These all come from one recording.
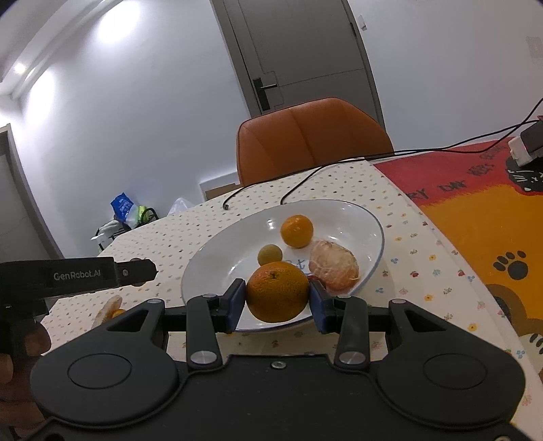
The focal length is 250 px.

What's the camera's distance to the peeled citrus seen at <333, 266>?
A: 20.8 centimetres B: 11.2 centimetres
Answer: A
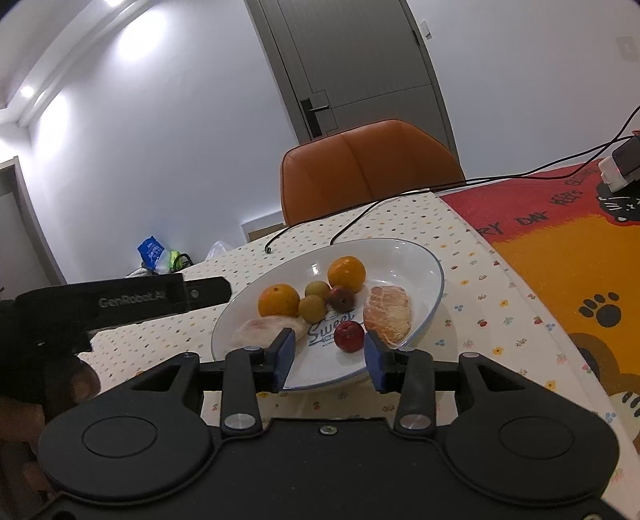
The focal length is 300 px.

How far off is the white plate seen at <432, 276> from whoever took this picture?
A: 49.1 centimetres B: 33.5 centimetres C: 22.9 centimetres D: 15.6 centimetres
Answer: C
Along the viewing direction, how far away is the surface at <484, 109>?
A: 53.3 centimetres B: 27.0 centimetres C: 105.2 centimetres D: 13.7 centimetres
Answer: C
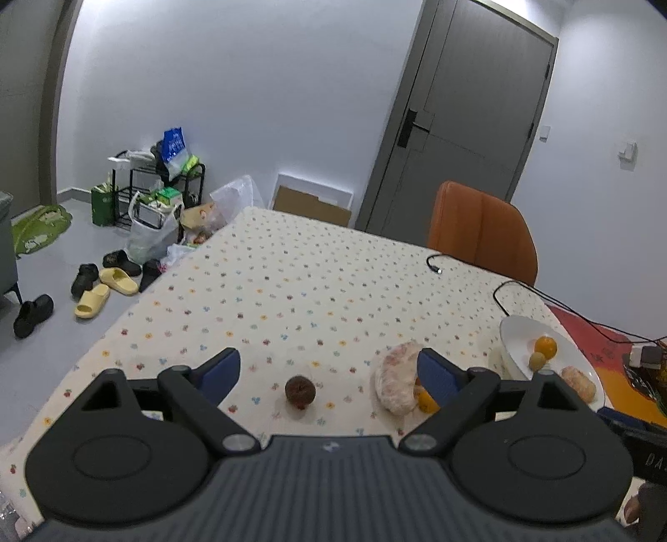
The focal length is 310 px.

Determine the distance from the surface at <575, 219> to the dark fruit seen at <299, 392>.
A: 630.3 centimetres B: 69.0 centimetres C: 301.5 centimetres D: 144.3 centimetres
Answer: D
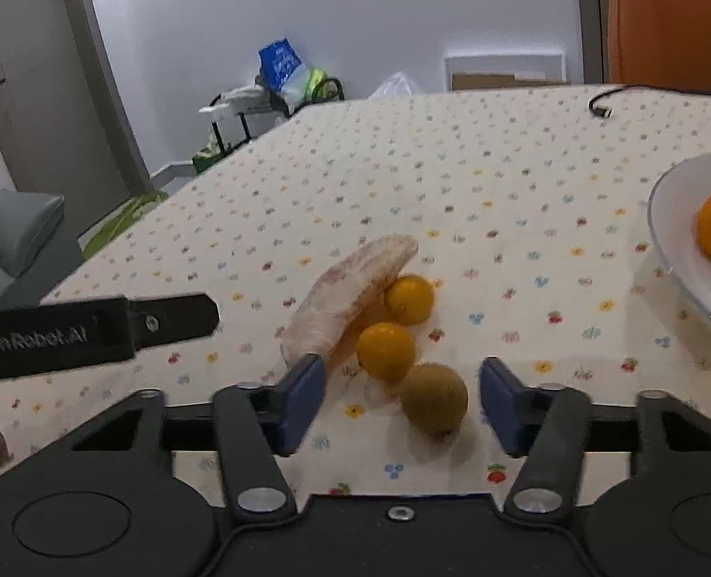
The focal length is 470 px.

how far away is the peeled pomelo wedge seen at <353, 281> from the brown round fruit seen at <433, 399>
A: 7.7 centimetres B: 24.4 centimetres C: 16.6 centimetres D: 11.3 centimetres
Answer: A
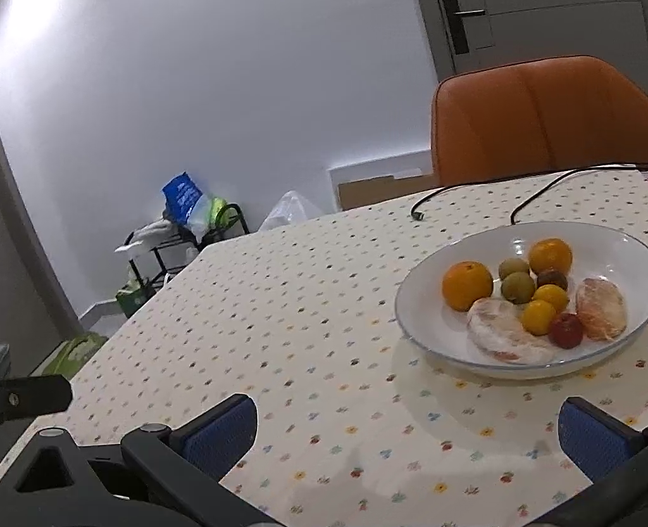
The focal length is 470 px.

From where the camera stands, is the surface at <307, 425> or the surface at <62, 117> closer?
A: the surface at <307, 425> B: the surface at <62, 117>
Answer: A
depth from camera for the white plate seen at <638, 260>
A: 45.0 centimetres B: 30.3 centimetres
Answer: B
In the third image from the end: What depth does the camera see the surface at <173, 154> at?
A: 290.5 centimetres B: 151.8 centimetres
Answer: B
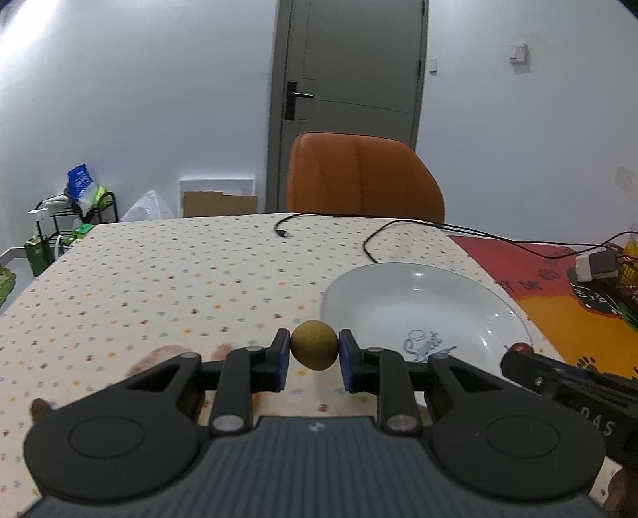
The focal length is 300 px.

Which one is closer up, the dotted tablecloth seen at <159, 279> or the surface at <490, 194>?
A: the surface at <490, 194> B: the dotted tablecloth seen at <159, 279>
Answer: B
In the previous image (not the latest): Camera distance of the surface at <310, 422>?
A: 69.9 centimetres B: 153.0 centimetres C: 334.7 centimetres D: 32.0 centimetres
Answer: D
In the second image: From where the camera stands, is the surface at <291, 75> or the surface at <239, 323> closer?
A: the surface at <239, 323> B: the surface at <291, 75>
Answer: A
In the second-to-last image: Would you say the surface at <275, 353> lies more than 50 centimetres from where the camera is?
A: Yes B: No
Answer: B
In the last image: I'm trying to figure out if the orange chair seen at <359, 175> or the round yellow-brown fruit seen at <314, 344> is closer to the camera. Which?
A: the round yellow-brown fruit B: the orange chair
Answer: A
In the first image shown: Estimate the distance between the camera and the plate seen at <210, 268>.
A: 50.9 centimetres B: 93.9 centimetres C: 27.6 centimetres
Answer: C
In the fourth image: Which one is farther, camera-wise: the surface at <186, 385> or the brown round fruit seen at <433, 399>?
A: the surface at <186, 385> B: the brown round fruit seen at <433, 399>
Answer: A
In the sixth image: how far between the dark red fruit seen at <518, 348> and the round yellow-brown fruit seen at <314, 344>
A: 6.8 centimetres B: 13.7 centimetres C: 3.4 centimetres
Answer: B
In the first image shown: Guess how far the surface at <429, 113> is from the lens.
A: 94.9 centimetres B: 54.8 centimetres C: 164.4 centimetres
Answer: A
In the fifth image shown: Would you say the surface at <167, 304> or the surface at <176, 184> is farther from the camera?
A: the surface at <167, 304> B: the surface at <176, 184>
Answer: B
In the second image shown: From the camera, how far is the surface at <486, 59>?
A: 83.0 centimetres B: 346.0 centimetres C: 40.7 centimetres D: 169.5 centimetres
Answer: A
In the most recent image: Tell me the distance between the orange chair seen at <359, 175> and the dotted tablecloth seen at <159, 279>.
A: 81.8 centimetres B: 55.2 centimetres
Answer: B
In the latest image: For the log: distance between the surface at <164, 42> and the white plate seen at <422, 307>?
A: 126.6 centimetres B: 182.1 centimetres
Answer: B
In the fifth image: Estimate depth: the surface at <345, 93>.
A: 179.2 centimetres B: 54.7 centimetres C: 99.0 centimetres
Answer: A
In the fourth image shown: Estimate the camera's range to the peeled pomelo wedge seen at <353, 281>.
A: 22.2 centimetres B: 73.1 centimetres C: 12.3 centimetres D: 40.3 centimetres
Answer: A
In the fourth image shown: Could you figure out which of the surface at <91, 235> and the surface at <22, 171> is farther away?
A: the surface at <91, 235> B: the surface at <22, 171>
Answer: A
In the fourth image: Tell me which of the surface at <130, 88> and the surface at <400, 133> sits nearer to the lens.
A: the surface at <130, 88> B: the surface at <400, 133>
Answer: B
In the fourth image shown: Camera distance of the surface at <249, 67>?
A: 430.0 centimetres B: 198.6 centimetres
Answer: B
